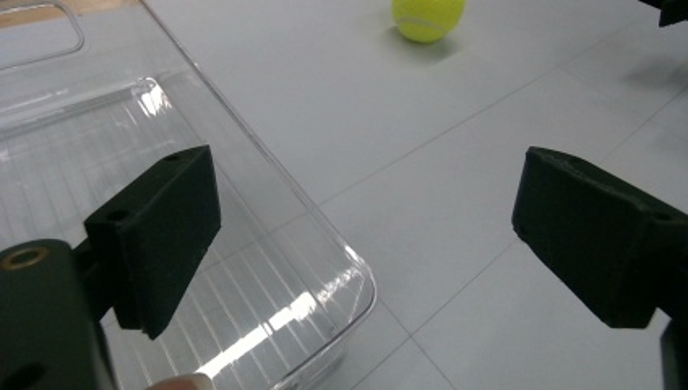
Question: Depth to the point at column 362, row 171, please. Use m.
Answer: 0.242

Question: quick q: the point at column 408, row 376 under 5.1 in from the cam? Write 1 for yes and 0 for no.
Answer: 0

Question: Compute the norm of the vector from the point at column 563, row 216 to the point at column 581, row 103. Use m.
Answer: 0.308

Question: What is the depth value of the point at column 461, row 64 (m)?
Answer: 0.336

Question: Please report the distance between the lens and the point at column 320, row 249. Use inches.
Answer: 8.0

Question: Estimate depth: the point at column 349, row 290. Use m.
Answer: 0.189

